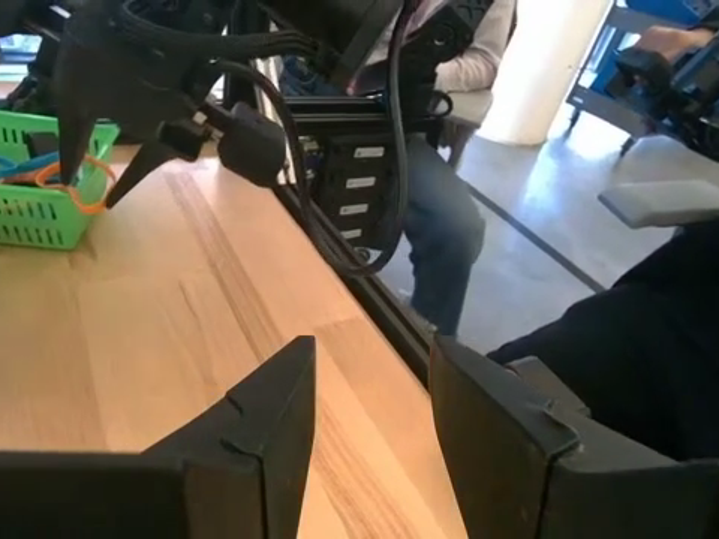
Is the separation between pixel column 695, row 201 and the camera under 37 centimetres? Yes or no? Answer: No
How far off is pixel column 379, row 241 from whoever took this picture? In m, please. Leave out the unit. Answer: 0.763
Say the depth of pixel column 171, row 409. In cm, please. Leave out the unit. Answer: 26.2
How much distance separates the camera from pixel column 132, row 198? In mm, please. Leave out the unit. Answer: 412
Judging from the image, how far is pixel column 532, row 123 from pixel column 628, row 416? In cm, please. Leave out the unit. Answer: 297.4
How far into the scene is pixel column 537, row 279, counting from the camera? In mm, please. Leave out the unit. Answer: 1998
